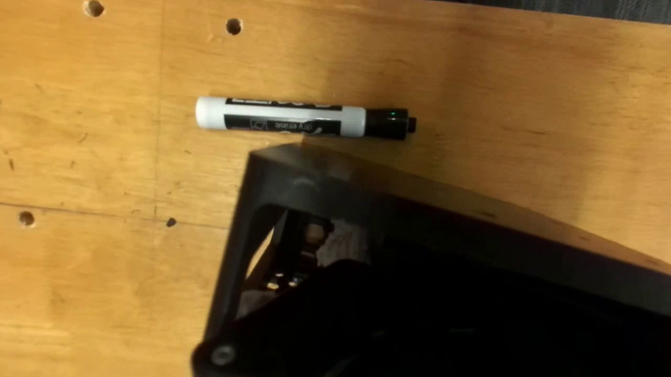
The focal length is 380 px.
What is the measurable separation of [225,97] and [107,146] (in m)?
0.077

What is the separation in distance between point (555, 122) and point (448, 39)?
0.078 m

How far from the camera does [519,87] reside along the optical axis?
0.219 m

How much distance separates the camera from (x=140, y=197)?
0.765ft

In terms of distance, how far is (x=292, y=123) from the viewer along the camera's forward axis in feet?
0.695

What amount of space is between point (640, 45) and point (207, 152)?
0.830 feet

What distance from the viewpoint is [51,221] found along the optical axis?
0.237 metres

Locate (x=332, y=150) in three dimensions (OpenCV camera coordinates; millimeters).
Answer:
(-3, -23, 222)

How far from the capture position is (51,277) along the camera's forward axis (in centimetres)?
24.2

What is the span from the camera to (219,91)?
224 millimetres

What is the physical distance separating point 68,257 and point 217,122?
13.1 centimetres

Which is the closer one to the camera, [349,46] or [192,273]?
[349,46]

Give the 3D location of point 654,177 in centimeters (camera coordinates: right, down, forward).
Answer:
(18.5, -0.8, 22.4)

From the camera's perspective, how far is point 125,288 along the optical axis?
0.792 ft

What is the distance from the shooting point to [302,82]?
22.2cm

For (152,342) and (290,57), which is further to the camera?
(152,342)

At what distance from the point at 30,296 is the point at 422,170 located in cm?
25.7

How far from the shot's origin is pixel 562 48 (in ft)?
0.707

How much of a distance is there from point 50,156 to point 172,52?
9.8 centimetres

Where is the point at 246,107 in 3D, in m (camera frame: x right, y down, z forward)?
(-0.050, -0.046, 0.211)

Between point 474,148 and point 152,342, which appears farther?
point 152,342
